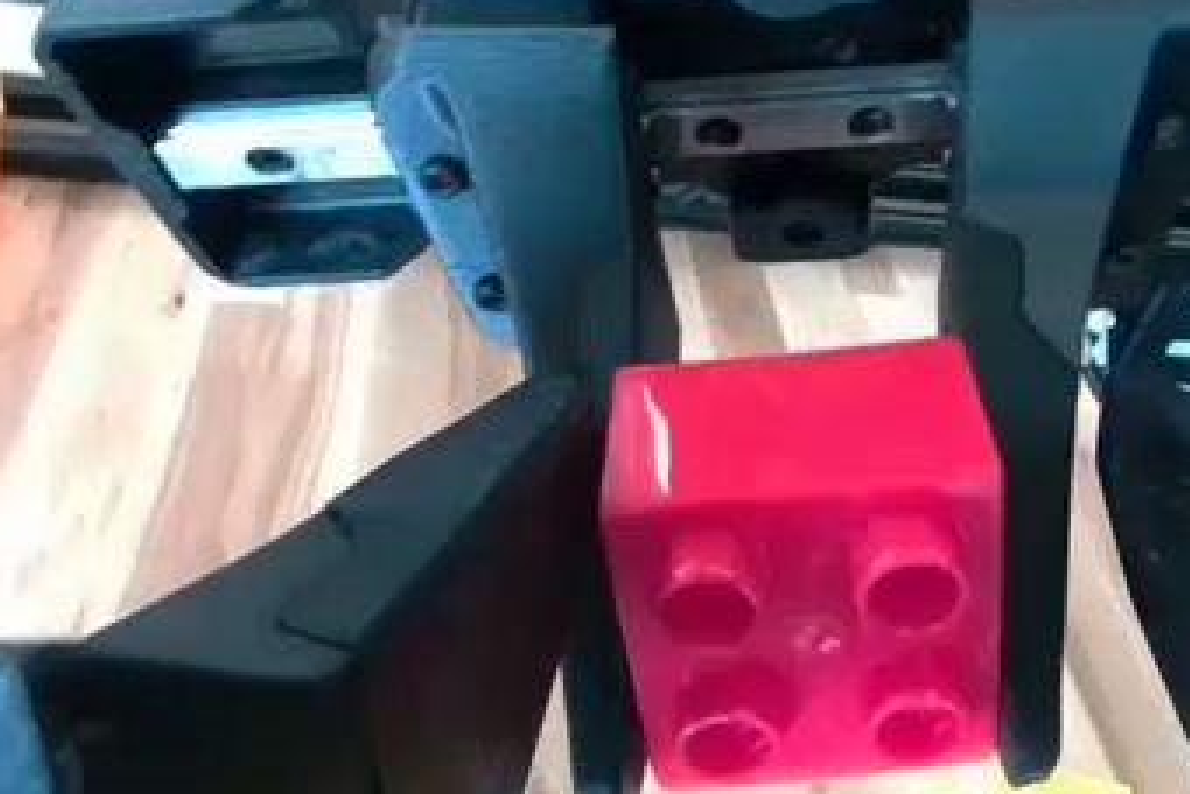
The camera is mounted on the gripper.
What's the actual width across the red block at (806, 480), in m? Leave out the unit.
0.031
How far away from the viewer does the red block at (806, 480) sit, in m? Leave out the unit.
0.090
